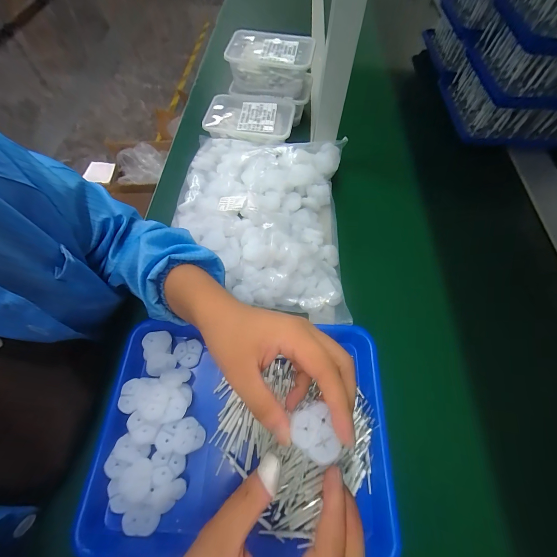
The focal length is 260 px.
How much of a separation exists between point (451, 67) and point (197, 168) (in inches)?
28.06

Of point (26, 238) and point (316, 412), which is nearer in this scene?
point (316, 412)

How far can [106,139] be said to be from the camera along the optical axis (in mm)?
1570

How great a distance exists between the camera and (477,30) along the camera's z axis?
616 millimetres

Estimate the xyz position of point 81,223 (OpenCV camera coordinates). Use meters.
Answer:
(-0.209, -0.058, 0.277)

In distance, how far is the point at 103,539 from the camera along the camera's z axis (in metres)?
0.27

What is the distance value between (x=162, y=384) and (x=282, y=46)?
64.2 cm

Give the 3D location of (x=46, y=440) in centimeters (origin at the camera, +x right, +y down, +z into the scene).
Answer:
(-22.8, 15.9, 25.7)

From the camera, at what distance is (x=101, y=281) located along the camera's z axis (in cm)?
30.4

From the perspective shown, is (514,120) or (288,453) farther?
(514,120)

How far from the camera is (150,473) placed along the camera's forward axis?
28.3 cm

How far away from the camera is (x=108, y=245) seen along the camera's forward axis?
0.31m

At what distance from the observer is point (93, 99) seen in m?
1.52

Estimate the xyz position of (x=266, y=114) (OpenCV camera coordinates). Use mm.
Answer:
(-24, -327, 519)

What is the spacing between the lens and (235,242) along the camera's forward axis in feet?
1.34

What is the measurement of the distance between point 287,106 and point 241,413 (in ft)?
1.88

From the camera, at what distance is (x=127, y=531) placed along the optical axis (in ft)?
0.90

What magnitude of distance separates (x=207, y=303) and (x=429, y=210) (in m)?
0.77

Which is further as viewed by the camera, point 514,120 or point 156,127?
point 156,127

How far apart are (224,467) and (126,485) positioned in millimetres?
103

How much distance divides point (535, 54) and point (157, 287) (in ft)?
2.41

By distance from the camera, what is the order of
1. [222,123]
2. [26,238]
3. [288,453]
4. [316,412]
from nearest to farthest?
1. [316,412]
2. [26,238]
3. [288,453]
4. [222,123]

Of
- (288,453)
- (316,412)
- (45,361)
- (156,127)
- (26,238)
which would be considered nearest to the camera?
(316,412)
